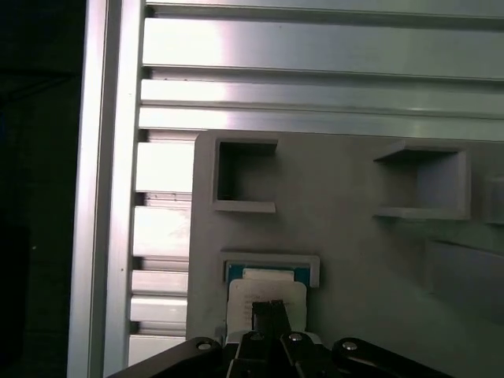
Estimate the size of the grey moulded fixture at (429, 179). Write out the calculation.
Physical span ≈ 4.8 cm
Opposite edges: (381, 179), (470, 179)
Span in pixels = 470 - 381 = 89 px
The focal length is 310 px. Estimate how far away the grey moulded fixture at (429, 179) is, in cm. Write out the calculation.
Distance from the camera = focal length × physical span / span in pixels = 310 × 4.8 / 89 = 16.7 cm
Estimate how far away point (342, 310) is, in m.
0.19
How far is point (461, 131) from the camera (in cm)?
19.5
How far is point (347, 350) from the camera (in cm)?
10.7
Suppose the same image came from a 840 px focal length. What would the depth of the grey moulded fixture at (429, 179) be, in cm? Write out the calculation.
Distance from the camera = focal length × physical span / span in pixels = 840 × 4.8 / 89 = 45.3 cm
